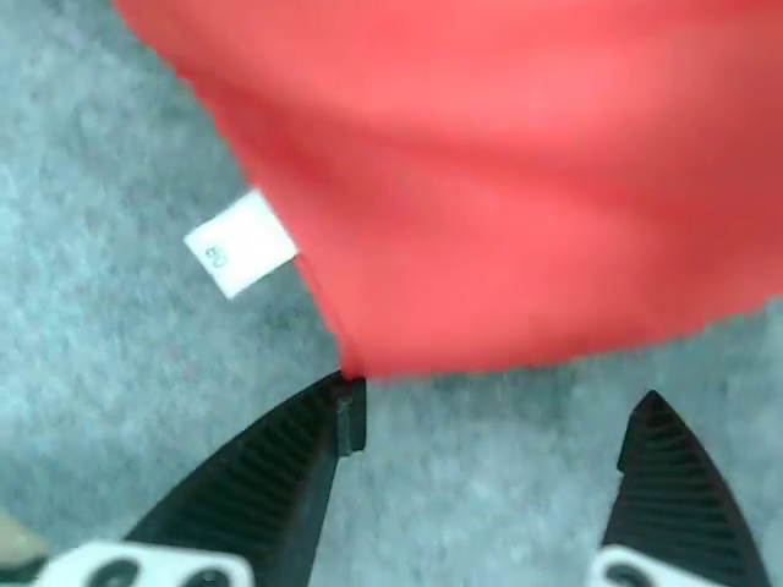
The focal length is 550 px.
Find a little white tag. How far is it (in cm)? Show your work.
Location: (241, 242)
Opposite edges: (205, 269), (278, 220)
Apparent size = sqrt((278 - 205)**2 + (269 - 220)**2) = 88 px
Actual size ~ 2.2 cm
Distance = focal length * actual size / apparent size = 550 * 2.2 / 88 = 13.8 cm
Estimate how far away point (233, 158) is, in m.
0.129
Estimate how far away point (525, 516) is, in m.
0.166
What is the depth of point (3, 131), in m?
0.126
